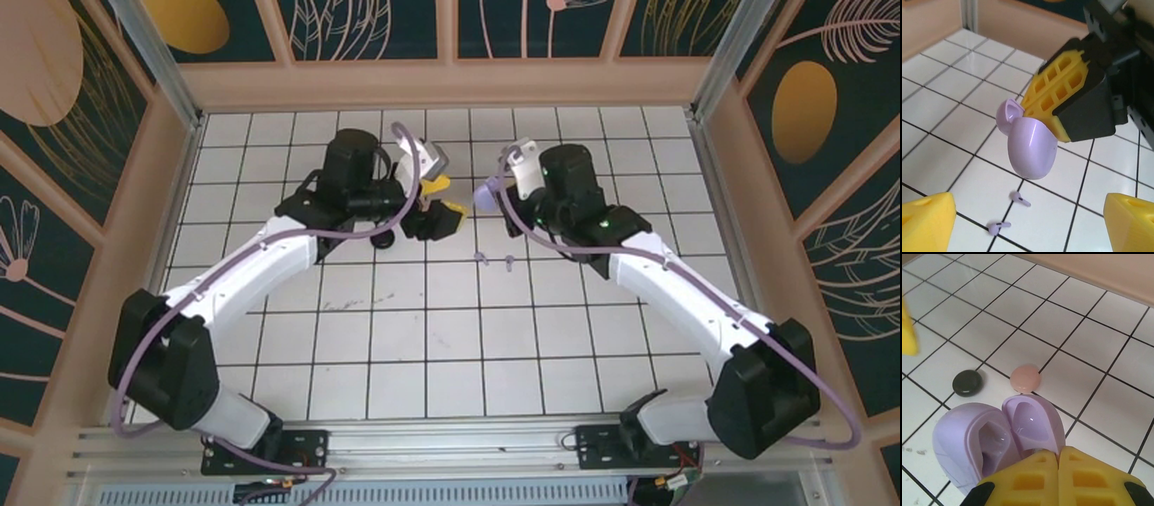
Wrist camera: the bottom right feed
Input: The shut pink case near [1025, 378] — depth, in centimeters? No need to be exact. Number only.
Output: 34
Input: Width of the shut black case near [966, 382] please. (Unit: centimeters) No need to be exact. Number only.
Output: 5
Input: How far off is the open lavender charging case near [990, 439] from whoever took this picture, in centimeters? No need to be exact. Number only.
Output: 8
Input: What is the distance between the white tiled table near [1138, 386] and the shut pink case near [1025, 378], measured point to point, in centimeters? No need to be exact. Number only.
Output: 19
